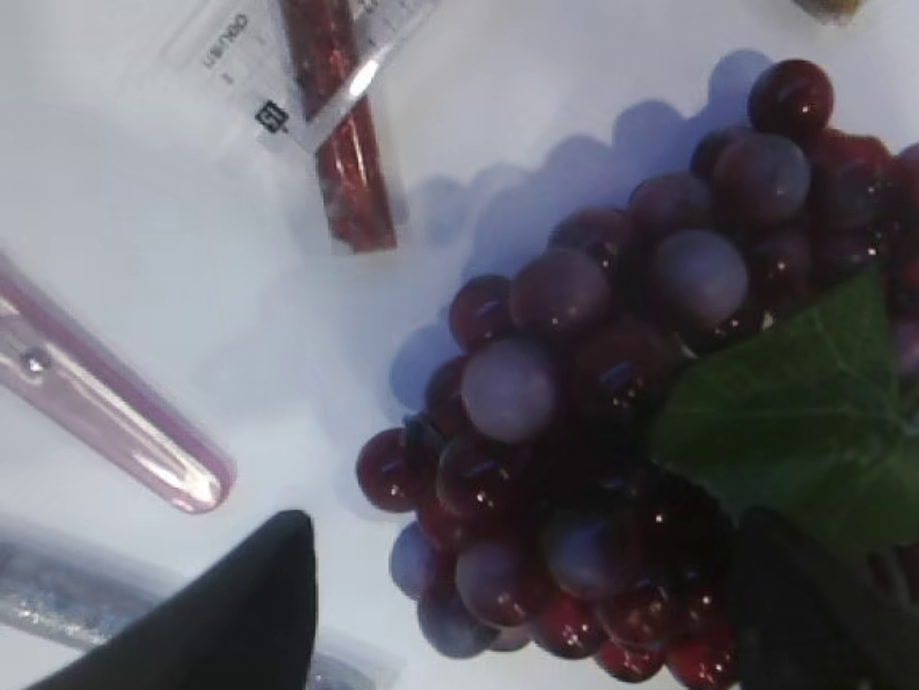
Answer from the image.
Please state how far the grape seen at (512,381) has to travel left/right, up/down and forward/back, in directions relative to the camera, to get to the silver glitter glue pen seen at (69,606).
Left 10.0 cm, down 5.2 cm, forward 4.8 cm
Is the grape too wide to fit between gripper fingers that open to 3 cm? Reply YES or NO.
NO
